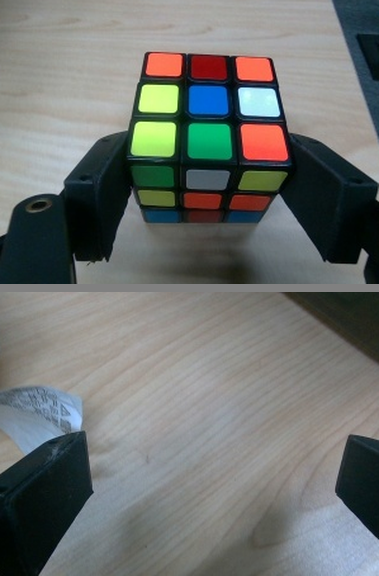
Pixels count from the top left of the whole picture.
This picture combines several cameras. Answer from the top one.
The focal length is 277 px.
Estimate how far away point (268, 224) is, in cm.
13.2
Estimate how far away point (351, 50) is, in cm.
124.5
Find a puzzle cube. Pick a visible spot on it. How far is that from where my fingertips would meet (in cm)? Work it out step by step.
Where the fingertips would meet: at (200, 156), depth ≈ 11.2 cm
Puzzle cube: at (208, 135), depth ≈ 8.5 cm
Forward = object depth - fingertip depth = 8.5 - 11.2 = -2.7 cm
Right of the fingertips ≈ 0.0 cm
Down from the fingertips ≈ -0.8 cm
Distance = √(forward² + right² + down²) = √((-2.7)² + 0.0² + (-0.8)²) = 2.8 cm
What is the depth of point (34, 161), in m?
0.157
